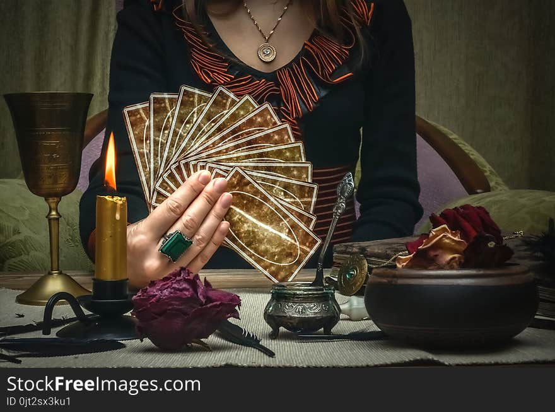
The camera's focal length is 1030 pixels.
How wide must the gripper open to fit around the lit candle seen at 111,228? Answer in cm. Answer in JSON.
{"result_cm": 2.5}

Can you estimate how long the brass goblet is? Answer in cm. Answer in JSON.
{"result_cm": 22.8}

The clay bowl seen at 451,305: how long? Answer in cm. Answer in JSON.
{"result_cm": 14.1}

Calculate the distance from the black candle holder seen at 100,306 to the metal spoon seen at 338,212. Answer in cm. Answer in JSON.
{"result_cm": 26.9}

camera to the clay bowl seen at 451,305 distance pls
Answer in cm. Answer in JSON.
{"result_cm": 83.7}

